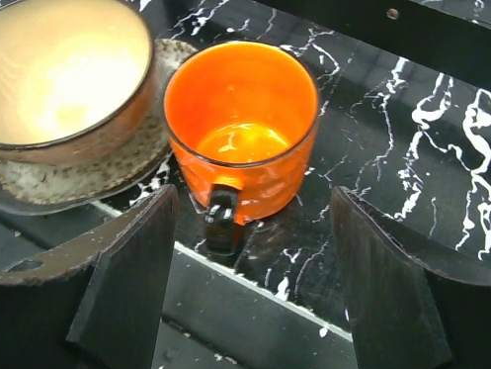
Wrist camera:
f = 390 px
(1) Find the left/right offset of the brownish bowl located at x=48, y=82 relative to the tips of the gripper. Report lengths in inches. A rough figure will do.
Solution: left by 6
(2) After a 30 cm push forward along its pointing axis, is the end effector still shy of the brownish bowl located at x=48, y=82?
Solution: no
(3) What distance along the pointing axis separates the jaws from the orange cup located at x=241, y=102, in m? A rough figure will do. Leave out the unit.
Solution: 0.12
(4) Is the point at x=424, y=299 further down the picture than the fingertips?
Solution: yes
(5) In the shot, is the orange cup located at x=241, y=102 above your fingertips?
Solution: yes
